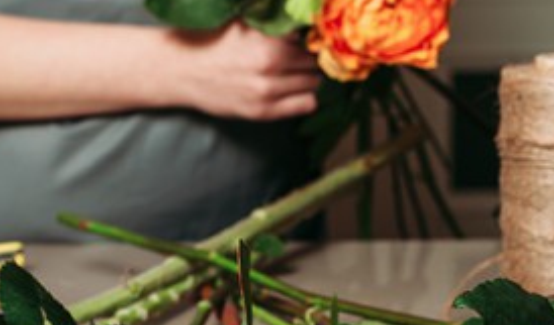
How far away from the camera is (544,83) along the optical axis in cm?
90

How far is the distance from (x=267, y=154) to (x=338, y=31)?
0.33 meters

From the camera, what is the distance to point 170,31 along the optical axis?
1274 mm

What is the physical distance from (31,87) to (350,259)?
0.29 meters

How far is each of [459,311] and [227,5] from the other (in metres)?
0.29

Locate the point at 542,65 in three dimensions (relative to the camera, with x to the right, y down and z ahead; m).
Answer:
(0.14, -0.05, 0.91)

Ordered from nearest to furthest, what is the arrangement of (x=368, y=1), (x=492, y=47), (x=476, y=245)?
(x=368, y=1) → (x=476, y=245) → (x=492, y=47)

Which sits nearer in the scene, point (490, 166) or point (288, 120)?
point (288, 120)

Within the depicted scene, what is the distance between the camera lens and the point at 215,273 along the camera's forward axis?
3.55 feet

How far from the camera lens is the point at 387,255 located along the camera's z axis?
4.06ft

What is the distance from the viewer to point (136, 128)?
1352mm

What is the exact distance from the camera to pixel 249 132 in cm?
137

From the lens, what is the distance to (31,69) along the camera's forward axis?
129 cm

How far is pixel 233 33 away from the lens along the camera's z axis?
4.10ft

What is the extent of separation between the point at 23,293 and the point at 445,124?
212cm

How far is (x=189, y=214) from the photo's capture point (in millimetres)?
1376

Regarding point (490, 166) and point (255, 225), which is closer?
point (255, 225)

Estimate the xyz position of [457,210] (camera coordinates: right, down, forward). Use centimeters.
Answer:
(30, 8, 284)

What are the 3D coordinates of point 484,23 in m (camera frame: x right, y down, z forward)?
(0.34, -0.23, 2.80)

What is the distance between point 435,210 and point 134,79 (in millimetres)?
1542

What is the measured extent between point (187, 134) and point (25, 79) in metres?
0.14

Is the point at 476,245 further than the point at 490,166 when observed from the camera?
No

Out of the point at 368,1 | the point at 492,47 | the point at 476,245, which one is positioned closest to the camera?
the point at 368,1
